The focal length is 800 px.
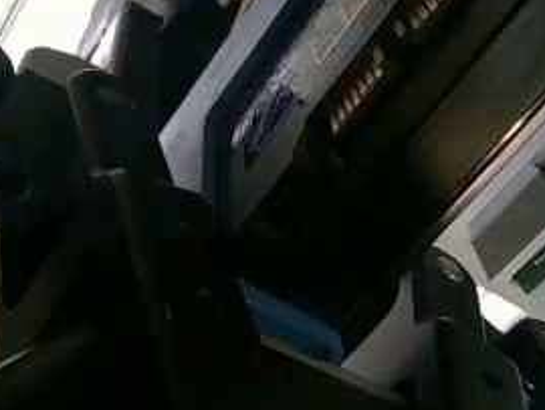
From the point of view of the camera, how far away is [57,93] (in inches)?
4.66

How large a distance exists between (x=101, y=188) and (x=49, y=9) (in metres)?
0.158

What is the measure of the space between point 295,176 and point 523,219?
0.550 ft

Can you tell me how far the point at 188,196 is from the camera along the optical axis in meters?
0.101

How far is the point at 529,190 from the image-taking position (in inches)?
10.42

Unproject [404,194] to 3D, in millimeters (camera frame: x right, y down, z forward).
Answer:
(17, -2, 109)

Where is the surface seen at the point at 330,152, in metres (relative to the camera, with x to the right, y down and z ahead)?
(0.008, -0.007, 0.107)

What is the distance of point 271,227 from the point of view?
0.118 metres

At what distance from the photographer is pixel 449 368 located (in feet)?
0.325

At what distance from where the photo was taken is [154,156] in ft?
0.369

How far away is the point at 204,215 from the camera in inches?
3.89

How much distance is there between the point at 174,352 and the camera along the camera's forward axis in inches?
3.01

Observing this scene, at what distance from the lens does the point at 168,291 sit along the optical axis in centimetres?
8.3

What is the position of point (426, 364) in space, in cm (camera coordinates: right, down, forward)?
(1.9, 2.0, 10.3)
